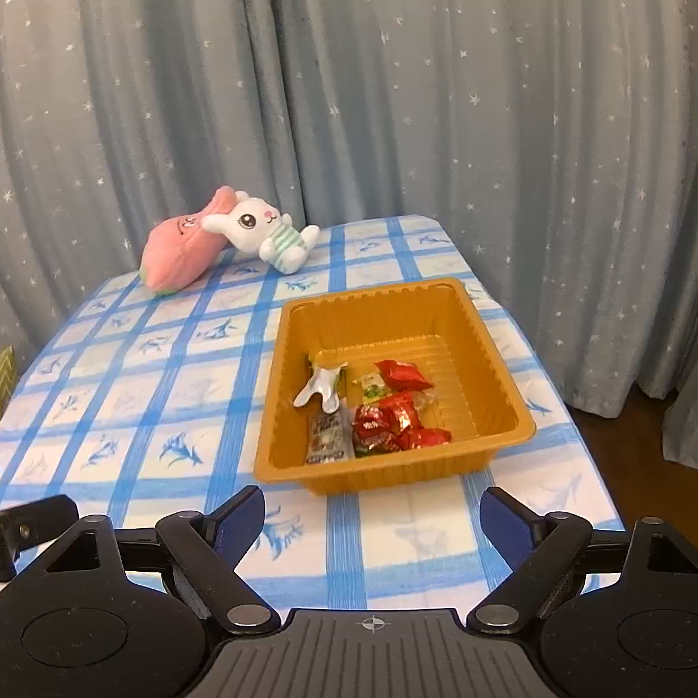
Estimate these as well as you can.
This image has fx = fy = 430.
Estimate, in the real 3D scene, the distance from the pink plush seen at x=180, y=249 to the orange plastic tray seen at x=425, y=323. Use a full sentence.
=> The orange plastic tray seen at x=425, y=323 lies at a distance from the pink plush seen at x=180, y=249 of about 45.3 cm.
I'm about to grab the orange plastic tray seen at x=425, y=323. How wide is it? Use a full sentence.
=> For the orange plastic tray seen at x=425, y=323, the width is 21.1 cm.
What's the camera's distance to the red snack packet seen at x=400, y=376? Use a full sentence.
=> Looking through the camera, the red snack packet seen at x=400, y=376 is about 41.9 cm away.
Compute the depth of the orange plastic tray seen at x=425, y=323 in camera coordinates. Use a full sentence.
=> The orange plastic tray seen at x=425, y=323 sits 50.6 cm from the camera.
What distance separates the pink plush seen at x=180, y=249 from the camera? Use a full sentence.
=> From where the picture was taken, the pink plush seen at x=180, y=249 is about 65.2 cm away.
